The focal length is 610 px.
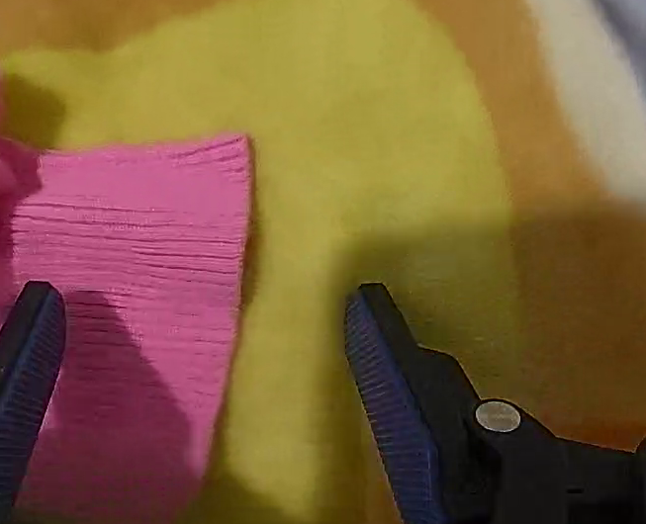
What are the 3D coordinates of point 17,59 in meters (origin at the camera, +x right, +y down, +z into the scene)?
(-0.073, -0.047, 0.127)

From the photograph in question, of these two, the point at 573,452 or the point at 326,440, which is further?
the point at 326,440

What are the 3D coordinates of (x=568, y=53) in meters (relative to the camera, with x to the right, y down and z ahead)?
(0.050, -0.038, 0.110)

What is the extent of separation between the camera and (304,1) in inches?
4.83

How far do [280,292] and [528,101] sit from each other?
0.061 m

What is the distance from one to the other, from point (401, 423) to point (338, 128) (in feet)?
0.198

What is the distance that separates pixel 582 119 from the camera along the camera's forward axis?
10.8 centimetres

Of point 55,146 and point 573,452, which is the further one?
point 55,146

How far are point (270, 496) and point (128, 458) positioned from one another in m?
0.029

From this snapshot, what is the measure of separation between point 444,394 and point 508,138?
5.2cm

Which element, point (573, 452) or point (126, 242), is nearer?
point (573, 452)

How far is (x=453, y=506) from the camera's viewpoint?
7.4 centimetres

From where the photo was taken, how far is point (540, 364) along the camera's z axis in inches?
4.32

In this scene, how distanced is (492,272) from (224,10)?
0.080 metres

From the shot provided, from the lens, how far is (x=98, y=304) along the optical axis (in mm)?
118

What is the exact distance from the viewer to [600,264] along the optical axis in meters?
0.106

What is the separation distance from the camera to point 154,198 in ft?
0.391

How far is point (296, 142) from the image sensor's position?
122mm

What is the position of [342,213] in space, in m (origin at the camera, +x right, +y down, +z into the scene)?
(0.004, -0.010, 0.121)

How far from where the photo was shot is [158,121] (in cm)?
12.6

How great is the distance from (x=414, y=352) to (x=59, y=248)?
0.073 meters
